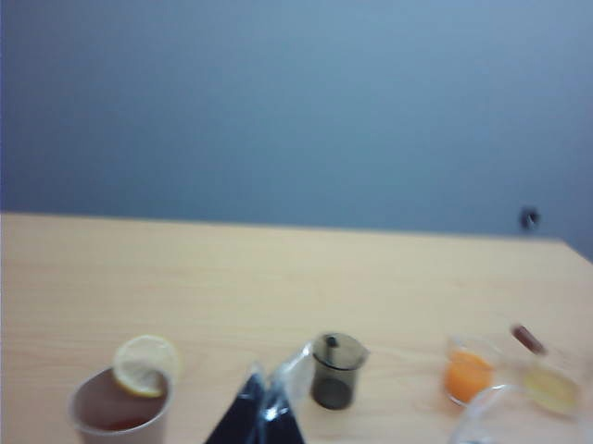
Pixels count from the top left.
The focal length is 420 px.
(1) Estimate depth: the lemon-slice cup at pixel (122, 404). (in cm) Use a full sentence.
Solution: In this image, the depth of the lemon-slice cup at pixel (122, 404) is roughly 34.6 centimeters.
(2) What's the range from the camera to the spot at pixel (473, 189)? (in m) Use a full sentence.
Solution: The distance from the camera to the spot at pixel (473, 189) is 1.768 meters.
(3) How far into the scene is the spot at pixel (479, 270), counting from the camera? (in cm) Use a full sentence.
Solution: The spot at pixel (479, 270) lies at roughly 76.8 centimeters from the camera.
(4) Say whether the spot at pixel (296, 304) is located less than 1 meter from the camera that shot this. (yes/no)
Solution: Yes
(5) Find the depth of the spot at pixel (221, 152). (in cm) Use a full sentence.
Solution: The distance between the lens and the spot at pixel (221, 152) is 153.7 centimeters.
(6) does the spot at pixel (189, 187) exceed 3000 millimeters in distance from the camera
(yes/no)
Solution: No
